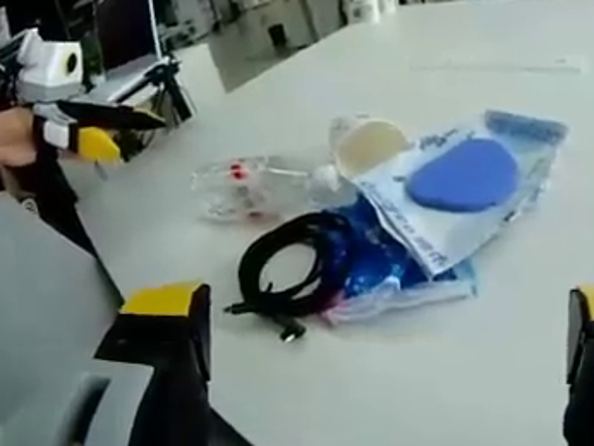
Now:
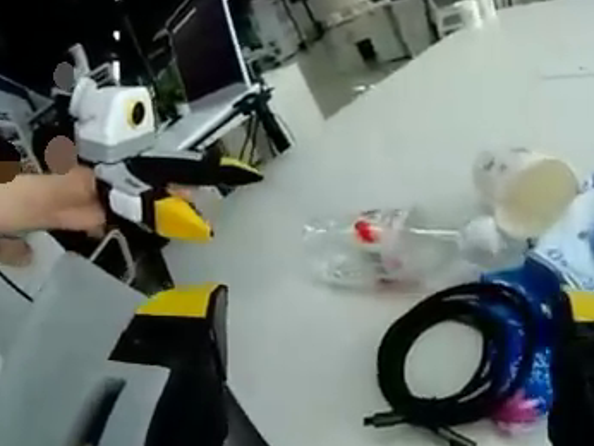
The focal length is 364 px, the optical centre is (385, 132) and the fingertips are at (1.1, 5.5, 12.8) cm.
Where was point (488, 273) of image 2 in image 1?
[328, 207]
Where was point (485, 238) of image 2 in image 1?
[327, 180]
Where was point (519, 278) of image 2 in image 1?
[351, 211]
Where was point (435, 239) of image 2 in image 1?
[288, 178]
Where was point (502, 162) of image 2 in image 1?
[346, 124]
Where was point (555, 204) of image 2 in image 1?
[379, 156]
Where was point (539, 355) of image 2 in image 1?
[356, 266]
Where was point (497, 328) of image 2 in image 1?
[327, 247]
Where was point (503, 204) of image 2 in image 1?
[339, 154]
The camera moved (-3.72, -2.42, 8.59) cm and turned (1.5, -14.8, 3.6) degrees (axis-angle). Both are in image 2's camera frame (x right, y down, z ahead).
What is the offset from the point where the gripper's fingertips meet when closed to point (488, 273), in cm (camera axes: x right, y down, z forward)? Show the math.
Match in image 1: (328, 207)
Lens distortion: too large to triangulate
Estimated depth: about 24.5 cm
Right of the camera: about 7.5 cm
Down from the camera: about 10.3 cm
From the fingertips = (right, down, depth) - fingertips = (7.5, 10.3, 24.5) - (1.1, 5.5, 12.8) = (6.4, 4.8, 11.7) cm
Between the fingers? no
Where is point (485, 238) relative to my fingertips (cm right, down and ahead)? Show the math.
Match in image 1: (327, 180)
Lens distortion: too large to triangulate
Estimated depth: about 24.8 cm
Right of the camera: about 7.2 cm
Down from the camera: about 7.7 cm
From the fingertips = (right, down, depth) - fingertips = (7.2, 7.7, 24.8) - (1.1, 5.5, 12.8) = (6.1, 2.2, 12.0) cm
Between the fingers? no
